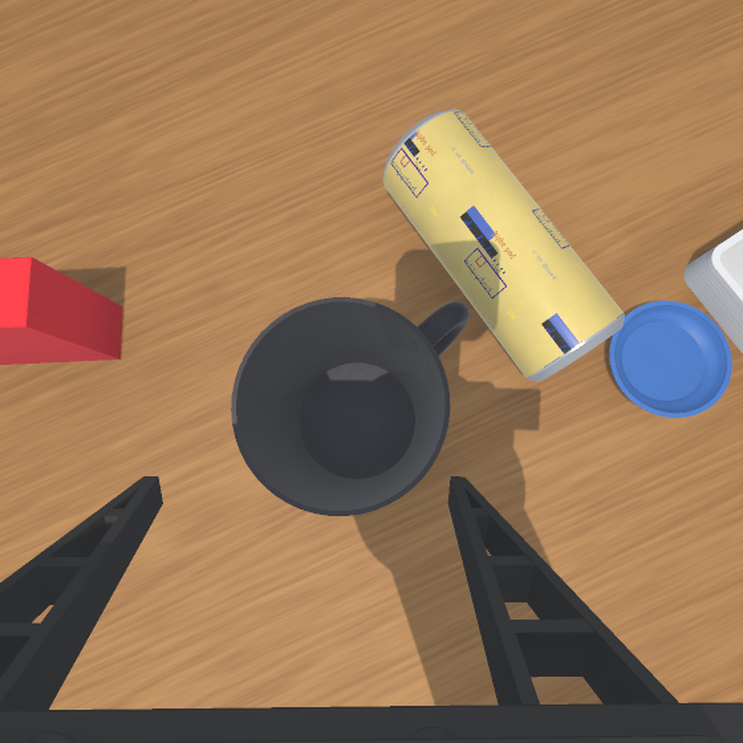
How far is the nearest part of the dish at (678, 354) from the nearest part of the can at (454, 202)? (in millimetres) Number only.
8

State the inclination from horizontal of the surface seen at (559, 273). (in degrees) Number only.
9

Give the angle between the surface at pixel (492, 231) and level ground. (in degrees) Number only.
17

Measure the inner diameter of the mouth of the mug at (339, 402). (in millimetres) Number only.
73

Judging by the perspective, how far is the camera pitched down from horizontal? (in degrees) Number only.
80

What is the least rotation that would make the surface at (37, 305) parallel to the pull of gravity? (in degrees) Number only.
0

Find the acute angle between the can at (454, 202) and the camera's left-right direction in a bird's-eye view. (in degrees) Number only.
56

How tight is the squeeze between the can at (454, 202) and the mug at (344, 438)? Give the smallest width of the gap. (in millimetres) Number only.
17

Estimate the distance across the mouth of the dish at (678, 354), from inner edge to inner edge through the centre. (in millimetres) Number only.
56

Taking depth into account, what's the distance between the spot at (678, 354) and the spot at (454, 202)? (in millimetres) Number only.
145

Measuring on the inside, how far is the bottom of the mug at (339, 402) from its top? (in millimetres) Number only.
89

